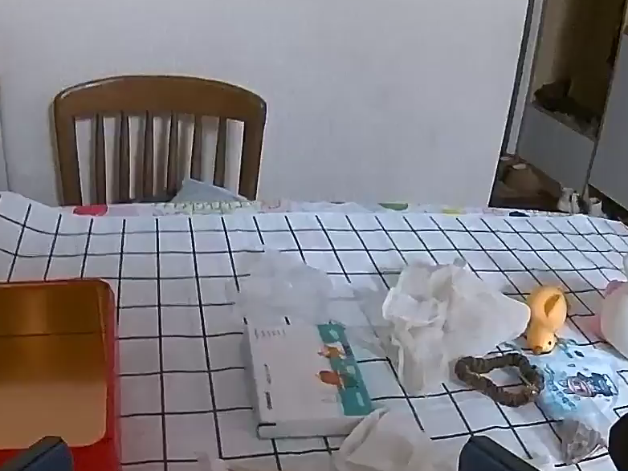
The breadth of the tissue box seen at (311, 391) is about 9 centimetres.
